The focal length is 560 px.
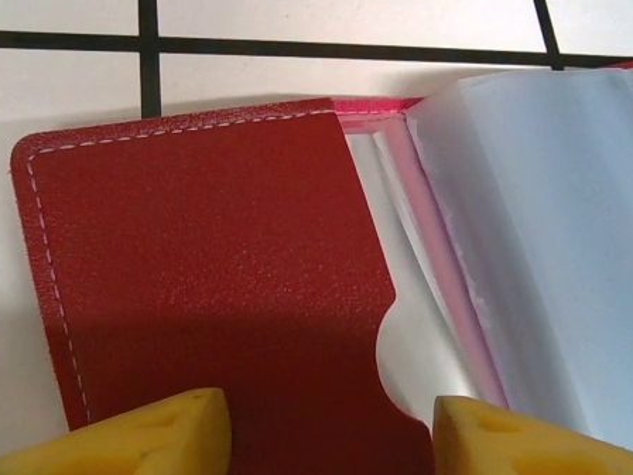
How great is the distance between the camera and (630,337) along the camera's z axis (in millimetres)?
115

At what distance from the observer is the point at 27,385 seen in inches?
3.68

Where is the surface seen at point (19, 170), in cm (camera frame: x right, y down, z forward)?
(-5.1, -1.2, 9.5)

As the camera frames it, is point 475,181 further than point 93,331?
Yes

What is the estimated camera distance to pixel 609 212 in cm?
12.3

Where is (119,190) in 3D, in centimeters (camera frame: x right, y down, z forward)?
(-3.4, -0.8, 9.6)

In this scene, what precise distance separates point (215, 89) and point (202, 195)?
29 millimetres

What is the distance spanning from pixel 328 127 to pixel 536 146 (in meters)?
0.049

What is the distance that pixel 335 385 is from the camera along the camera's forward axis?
97 mm

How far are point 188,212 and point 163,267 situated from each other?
1.1 centimetres

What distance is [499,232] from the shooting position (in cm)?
11.5

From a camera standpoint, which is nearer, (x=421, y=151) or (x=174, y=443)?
(x=174, y=443)

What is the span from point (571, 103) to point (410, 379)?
0.075m

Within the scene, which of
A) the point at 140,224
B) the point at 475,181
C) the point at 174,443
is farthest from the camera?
the point at 475,181

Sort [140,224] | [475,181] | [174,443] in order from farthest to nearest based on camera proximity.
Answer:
[475,181]
[140,224]
[174,443]

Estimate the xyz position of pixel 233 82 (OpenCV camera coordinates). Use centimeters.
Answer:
(-1.7, -3.3, 11.7)

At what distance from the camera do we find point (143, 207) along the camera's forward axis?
0.316 feet

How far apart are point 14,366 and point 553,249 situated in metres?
0.104

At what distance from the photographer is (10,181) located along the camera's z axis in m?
0.101

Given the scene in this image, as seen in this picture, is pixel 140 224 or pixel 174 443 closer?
pixel 174 443

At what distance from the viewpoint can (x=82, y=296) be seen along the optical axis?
3.60 inches

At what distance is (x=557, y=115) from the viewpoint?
127 mm

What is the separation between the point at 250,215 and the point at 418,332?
4.0 cm
